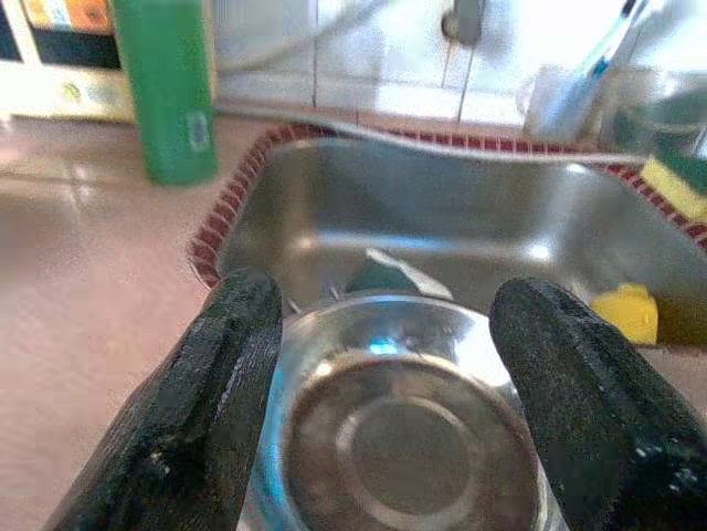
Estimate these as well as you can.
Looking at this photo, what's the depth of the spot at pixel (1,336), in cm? 22.0 centimetres from the camera.
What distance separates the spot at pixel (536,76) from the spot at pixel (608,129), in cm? Looks like 10.3 centimetres.
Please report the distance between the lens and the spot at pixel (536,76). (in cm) I'd say 52.7 centimetres.
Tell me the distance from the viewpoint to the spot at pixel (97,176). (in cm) 36.4 centimetres.
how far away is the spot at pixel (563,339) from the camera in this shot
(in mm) Looks like 77 millimetres.
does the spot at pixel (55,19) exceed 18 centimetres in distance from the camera Yes
